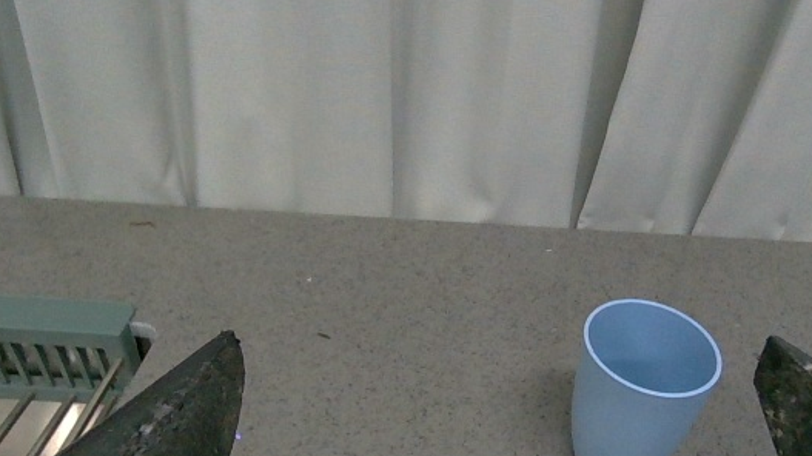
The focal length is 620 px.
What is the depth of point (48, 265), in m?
0.557
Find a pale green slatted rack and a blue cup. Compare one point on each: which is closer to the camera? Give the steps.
Pale green slatted rack: pixel (33, 345), depth ≈ 47.4 cm
Blue cup: pixel (641, 392), depth ≈ 32.7 cm
Compare the depths: 32.7 < 47.4
Answer: blue cup
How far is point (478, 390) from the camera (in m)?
0.458
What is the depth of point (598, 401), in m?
0.354
